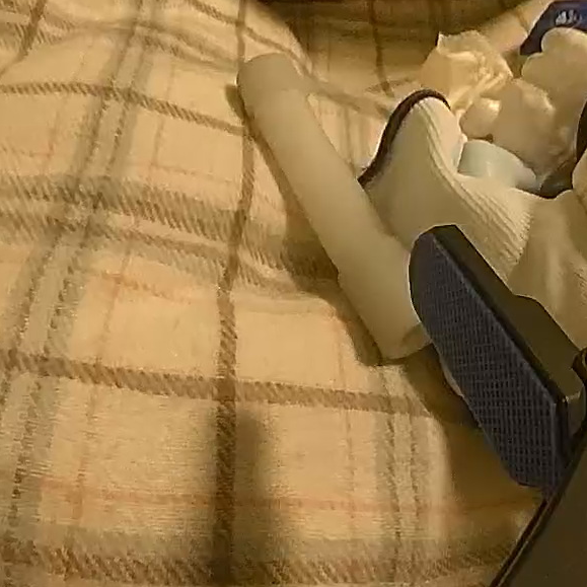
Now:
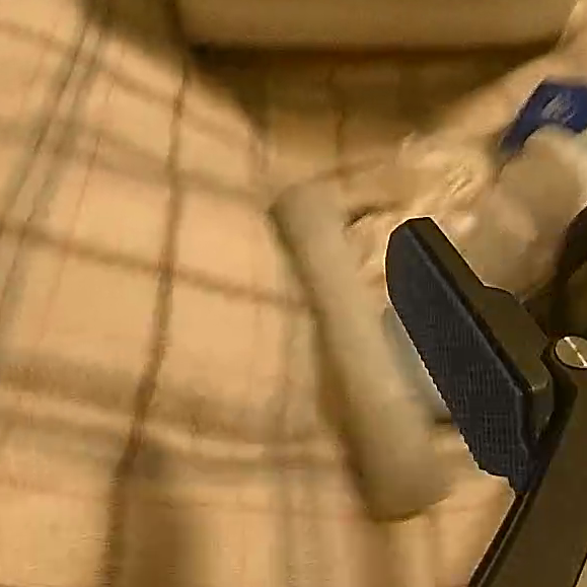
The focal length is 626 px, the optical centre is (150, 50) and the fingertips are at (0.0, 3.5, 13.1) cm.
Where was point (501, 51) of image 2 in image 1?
out of view
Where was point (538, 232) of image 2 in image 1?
[557, 110]
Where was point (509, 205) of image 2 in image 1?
[530, 89]
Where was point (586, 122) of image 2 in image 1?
out of view
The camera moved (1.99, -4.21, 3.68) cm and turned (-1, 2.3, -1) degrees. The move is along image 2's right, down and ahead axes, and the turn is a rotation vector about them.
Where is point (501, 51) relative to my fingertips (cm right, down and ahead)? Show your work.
Match in image 1: out of view, so can't triangulate
Estimated depth ≈ 29.4 cm
Right of the camera ≈ 18.6 cm
Down from the camera ≈ 0.0 cm
From the fingertips = (right, down, depth) - fingertips = (18.6, 0.0, 29.4) - (0.0, 3.5, 13.1) = (18.6, -3.5, 16.3) cm
Between the fingers? no
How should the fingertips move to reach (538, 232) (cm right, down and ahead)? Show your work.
Match in image 1: (557, 110)
Lens distortion: too large to triangulate
Estimated depth ≈ 17.6 cm
Right of the camera ≈ 13.2 cm
Down from the camera ≈ 6.2 cm
From the fingertips = (right, down, depth) - fingertips = (13.2, 6.2, 17.6) - (0.0, 3.5, 13.1) = (13.2, 2.7, 4.5) cm
Between the fingers? no
